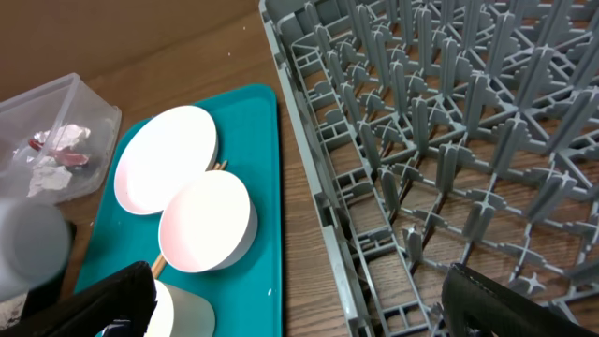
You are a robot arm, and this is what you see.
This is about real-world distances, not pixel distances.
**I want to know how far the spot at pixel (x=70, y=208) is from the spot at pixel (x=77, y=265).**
Approximately 12.0 centimeters

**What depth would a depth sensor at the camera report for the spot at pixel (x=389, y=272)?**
Approximately 29.0 centimeters

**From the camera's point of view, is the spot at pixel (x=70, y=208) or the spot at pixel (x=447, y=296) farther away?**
The spot at pixel (x=70, y=208)

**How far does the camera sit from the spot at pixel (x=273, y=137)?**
Approximately 42.6 centimeters

